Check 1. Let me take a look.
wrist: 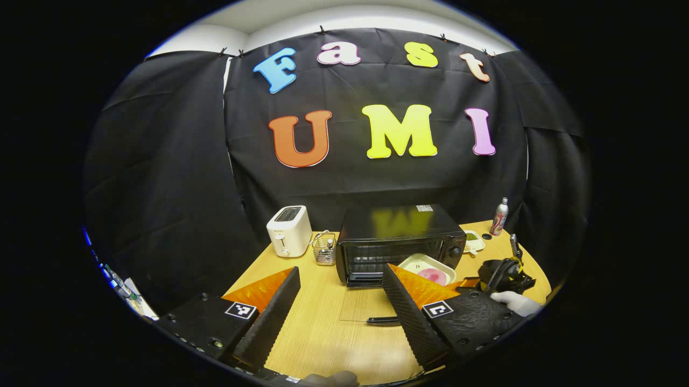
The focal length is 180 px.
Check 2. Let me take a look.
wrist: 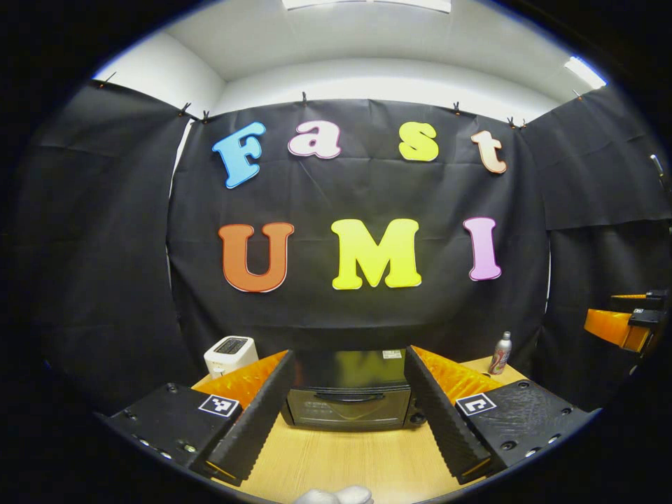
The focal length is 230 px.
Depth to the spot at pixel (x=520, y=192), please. ~73.1 cm
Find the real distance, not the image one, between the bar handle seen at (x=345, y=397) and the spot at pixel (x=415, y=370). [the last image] ~30.6 cm
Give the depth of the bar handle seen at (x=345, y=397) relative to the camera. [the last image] ~32.4 cm
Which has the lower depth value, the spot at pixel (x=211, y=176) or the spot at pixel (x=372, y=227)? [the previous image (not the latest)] the spot at pixel (x=372, y=227)
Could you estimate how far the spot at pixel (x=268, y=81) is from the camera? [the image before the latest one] ~61.6 cm
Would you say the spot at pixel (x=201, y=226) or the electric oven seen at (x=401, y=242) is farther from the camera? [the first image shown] the spot at pixel (x=201, y=226)
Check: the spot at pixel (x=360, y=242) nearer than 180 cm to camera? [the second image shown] yes
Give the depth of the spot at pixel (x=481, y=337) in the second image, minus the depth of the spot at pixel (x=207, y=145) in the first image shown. 15.2 cm
